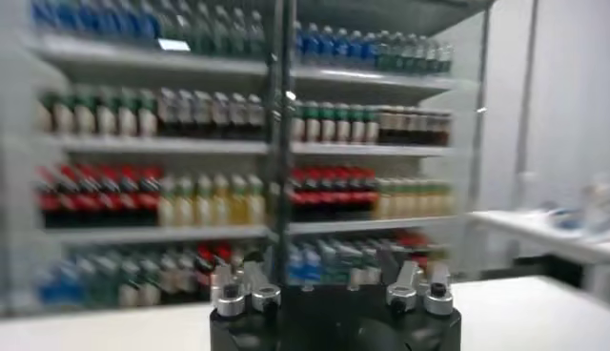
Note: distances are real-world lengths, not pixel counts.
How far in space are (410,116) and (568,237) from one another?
2.605ft

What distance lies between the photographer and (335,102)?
1.698 metres

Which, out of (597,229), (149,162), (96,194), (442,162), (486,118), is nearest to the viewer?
(597,229)

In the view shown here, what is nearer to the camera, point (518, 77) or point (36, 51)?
point (36, 51)

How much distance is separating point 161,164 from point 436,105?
149.0 cm

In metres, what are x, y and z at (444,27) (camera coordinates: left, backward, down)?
(-0.718, -1.606, -0.788)

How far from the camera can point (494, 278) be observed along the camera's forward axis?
8.250ft

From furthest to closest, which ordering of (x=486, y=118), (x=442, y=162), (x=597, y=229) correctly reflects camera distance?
(x=486, y=118) → (x=442, y=162) → (x=597, y=229)

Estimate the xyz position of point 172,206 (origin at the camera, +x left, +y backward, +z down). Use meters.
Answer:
(0.539, -1.280, 0.106)

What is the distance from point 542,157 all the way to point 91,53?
2.966 meters

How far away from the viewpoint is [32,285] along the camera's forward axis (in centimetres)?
118.1

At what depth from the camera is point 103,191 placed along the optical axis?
3.980 feet

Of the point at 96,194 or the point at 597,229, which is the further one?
the point at 96,194

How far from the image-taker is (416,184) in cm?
156.7

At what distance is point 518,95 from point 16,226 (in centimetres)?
300.9

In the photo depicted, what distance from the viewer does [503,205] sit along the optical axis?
8.027ft

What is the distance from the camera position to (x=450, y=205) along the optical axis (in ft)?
5.316

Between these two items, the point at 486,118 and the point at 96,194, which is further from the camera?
the point at 486,118

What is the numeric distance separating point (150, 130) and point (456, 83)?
56.48 inches

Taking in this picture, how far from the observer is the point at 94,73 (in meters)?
1.382

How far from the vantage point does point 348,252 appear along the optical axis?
148.1 centimetres

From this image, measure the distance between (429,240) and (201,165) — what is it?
4.109 ft

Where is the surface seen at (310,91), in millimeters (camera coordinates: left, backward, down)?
(-26, -1597, -453)
